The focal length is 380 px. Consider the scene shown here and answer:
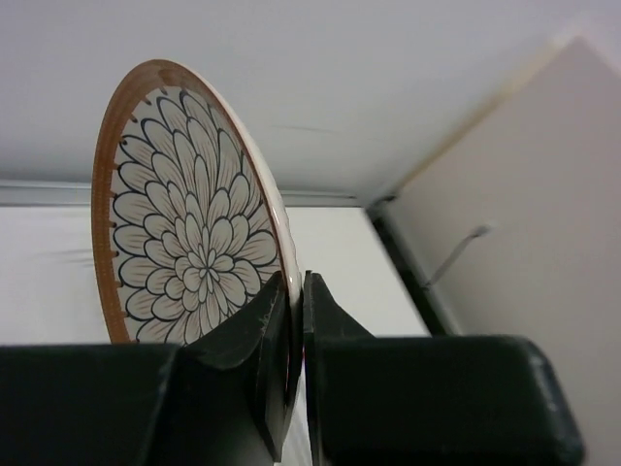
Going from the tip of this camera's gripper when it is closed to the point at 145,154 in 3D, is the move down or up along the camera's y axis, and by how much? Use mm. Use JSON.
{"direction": "up", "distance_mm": 60}

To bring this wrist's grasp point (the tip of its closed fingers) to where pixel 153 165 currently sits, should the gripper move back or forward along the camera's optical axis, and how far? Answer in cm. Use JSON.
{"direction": "forward", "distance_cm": 5.1}

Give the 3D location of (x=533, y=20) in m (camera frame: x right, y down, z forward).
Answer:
(0.437, -0.424, 0.750)

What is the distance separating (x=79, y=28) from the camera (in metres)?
0.42

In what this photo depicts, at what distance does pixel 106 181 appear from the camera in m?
0.22

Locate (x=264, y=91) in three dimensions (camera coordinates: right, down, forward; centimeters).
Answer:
(-8.0, -22.8, 61.1)

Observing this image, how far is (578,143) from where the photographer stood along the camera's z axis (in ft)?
2.59

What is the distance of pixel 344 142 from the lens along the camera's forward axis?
2.737ft

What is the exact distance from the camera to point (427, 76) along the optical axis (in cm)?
75.7

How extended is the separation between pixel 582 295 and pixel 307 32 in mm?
761

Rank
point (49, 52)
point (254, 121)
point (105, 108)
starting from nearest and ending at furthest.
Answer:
point (49, 52), point (105, 108), point (254, 121)

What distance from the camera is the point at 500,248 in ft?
3.05

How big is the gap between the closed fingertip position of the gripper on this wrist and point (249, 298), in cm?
3.4

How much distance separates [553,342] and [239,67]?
86.1cm

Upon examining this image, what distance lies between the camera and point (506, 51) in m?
0.80

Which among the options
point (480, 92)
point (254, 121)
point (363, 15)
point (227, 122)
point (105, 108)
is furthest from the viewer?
point (480, 92)

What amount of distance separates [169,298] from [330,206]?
0.74 metres

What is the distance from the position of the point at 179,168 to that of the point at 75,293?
1.289ft

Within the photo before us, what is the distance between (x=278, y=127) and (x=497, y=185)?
57.0cm

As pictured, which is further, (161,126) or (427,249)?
(427,249)

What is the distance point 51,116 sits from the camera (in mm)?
489

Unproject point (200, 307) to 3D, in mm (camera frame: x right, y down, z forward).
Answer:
(-59, 38, 197)

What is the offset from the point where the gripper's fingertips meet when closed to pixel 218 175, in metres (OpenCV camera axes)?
(-0.037, -0.045, 0.025)

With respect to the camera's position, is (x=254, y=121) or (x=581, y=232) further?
(x=581, y=232)

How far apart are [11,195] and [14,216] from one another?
41mm

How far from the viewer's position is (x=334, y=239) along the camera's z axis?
83.9cm
